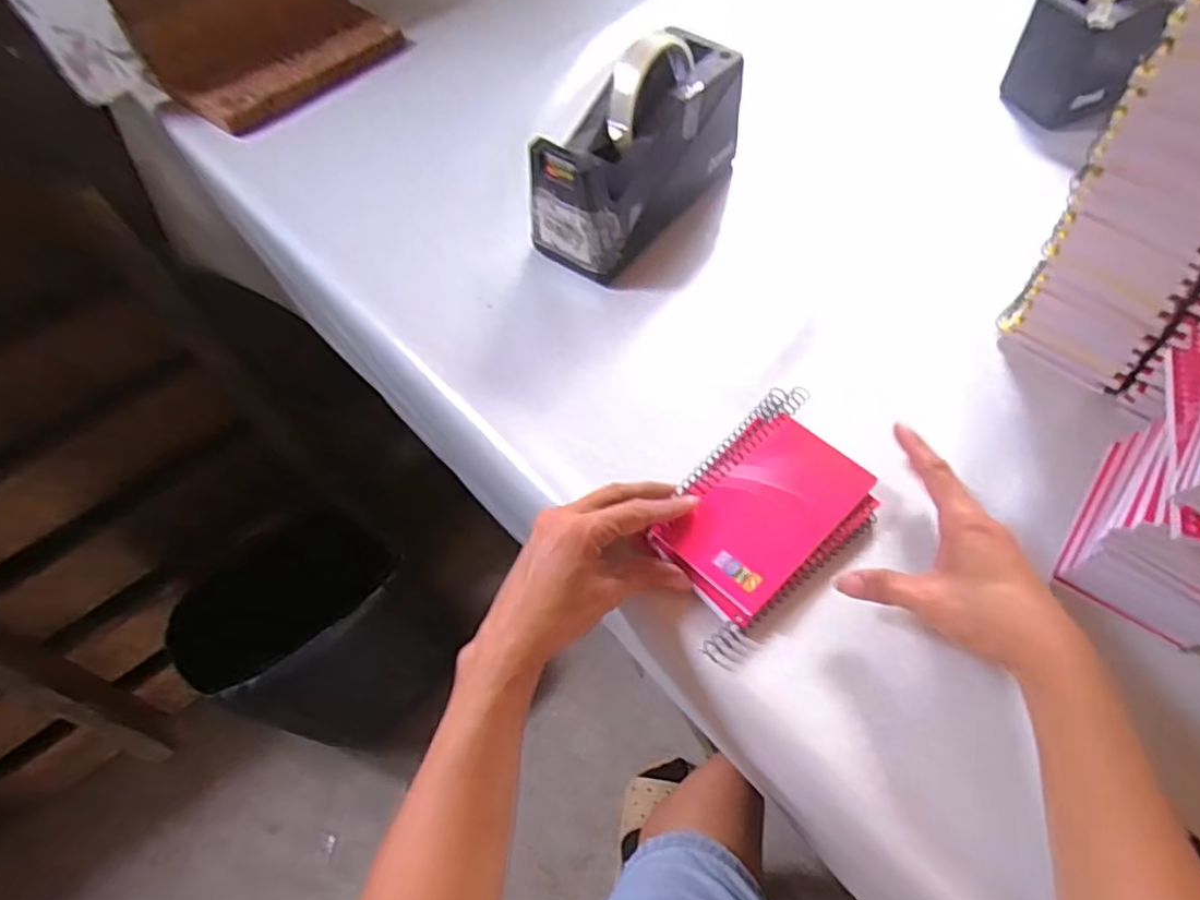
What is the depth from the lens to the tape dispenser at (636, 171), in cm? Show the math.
Opposite edges: (535, 248), (738, 52)
Real size parallel to the image plane ≈ 22.4 cm
Size in pixels = √((738 - 535)² + (248 - 52)²) = 282 px
Focal length ≈ 660 px
Depth = focal length · real size / size in pixels = 660 · 22.4 / 282 = 52.4 cm
